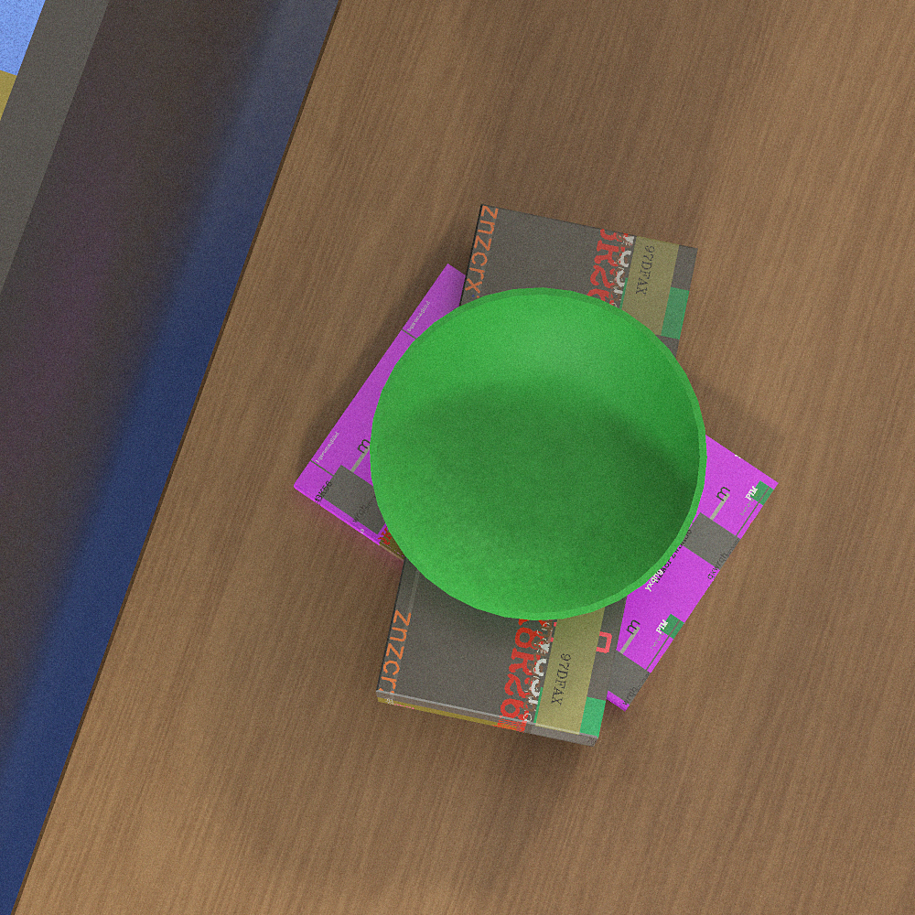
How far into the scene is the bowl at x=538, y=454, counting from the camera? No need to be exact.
~132 cm
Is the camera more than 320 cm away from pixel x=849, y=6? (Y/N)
N
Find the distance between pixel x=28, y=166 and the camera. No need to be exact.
~103 cm
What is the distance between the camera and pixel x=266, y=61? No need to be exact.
~141 cm
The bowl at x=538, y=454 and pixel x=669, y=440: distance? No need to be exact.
~6 cm
